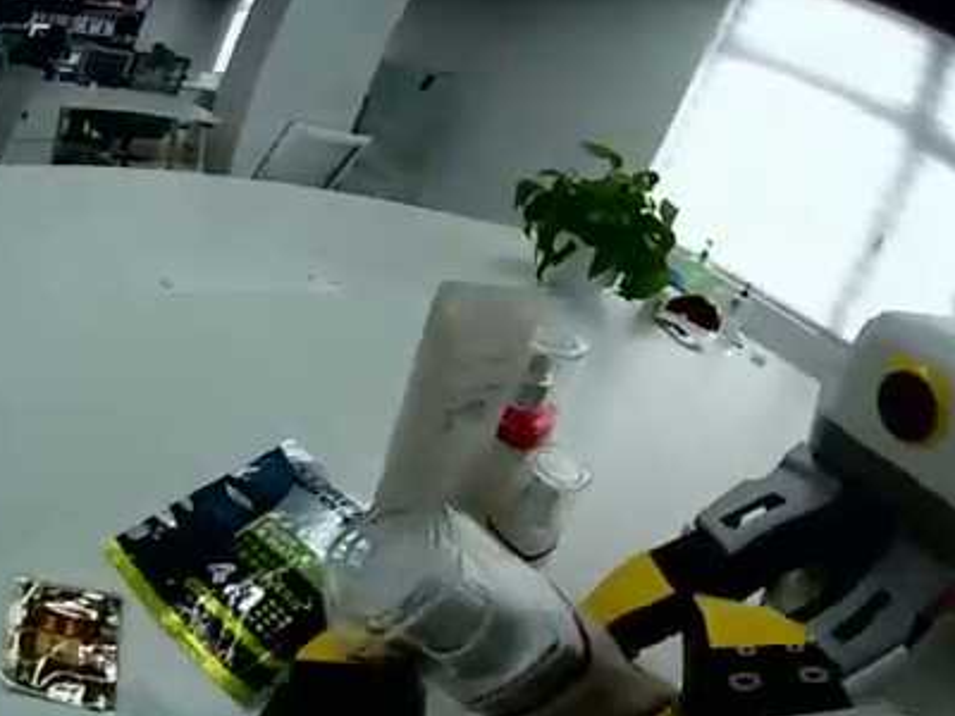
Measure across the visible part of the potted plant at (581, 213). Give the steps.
Actual span ~ 36.1 cm
Endpoints: (516, 198), (674, 235)
Apparent span = sqrt((674 - 516)**2 + (235 - 198)**2) = 162 px
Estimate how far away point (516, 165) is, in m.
2.764
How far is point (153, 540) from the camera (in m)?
0.195
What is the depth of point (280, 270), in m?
0.565
